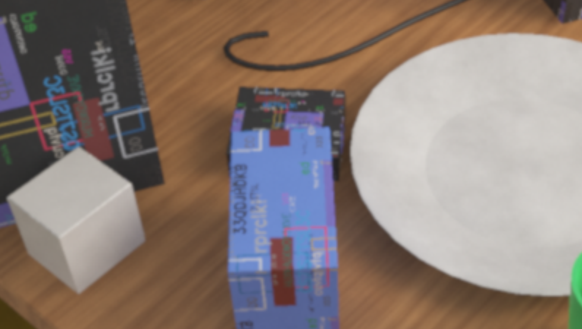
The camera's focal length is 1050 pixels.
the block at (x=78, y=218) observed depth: 0.696 m
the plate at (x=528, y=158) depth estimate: 0.792 m
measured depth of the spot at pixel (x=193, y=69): 0.886 m
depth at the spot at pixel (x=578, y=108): 0.825 m
